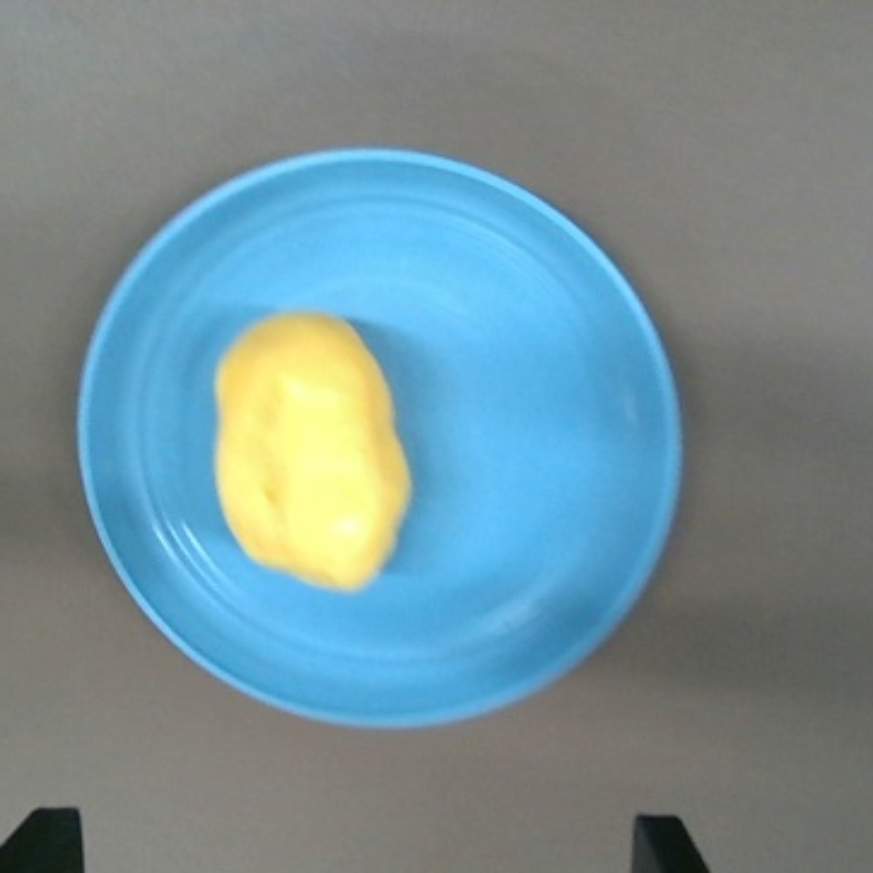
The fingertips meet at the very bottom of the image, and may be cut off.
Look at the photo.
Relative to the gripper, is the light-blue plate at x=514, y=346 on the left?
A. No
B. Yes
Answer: A
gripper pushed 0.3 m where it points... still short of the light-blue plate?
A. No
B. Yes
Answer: A
